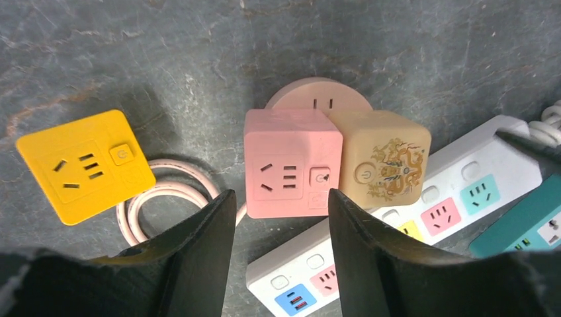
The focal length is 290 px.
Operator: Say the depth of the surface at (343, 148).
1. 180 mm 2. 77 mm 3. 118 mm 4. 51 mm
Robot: 1.
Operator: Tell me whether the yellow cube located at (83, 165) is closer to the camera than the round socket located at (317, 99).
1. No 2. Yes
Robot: 2.
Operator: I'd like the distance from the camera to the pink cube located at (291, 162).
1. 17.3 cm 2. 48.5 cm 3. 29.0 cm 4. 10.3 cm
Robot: 1.
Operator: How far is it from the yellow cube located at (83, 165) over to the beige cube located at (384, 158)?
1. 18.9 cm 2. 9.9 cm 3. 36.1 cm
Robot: 1.
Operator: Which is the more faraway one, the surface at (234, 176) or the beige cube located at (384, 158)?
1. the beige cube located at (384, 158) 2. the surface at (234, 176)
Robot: 2.
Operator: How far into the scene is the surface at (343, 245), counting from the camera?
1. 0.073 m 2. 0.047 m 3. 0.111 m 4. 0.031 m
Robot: 3.
